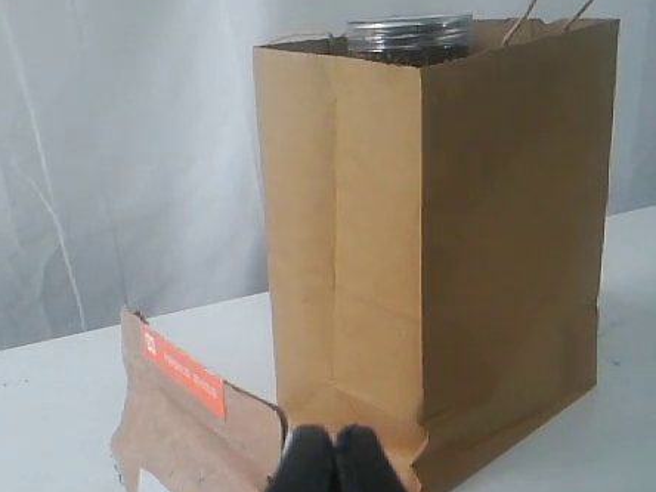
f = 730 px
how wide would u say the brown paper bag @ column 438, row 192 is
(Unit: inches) Roughly 8.9 inches
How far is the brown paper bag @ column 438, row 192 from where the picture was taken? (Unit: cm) Roughly 35.6 centimetres
